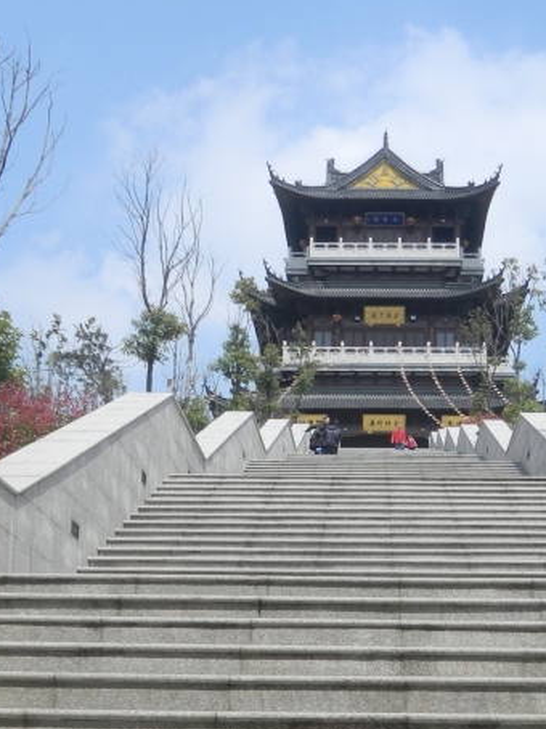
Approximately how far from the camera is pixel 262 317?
42.8 m

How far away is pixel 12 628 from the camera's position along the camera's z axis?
5.44m

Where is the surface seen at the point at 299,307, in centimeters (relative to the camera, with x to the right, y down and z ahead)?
(118, -236, 4701)

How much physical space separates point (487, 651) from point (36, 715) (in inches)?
76.8

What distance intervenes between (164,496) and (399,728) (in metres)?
6.48

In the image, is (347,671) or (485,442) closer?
(347,671)

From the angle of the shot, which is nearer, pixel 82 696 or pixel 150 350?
pixel 82 696

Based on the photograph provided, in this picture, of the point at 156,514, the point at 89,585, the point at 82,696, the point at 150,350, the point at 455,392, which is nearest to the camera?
the point at 82,696

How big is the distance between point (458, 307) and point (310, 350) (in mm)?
6822

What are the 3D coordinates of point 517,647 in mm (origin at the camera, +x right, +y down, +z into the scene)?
(1165, 1345, 4984)

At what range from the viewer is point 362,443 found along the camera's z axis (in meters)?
44.7

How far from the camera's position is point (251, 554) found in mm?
7437

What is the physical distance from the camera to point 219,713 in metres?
4.17

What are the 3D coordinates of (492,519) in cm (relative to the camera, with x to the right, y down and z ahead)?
(180, 126, 872)

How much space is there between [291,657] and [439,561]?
2.55 metres

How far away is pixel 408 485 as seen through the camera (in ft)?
35.8

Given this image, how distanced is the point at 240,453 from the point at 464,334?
93.4ft

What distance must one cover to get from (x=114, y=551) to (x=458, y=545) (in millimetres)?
2618

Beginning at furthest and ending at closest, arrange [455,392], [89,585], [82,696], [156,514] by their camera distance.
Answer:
[455,392], [156,514], [89,585], [82,696]

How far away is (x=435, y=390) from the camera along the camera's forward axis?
4386 centimetres

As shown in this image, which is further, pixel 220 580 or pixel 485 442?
pixel 485 442

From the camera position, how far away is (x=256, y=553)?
7.48 meters

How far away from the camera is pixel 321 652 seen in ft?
15.9
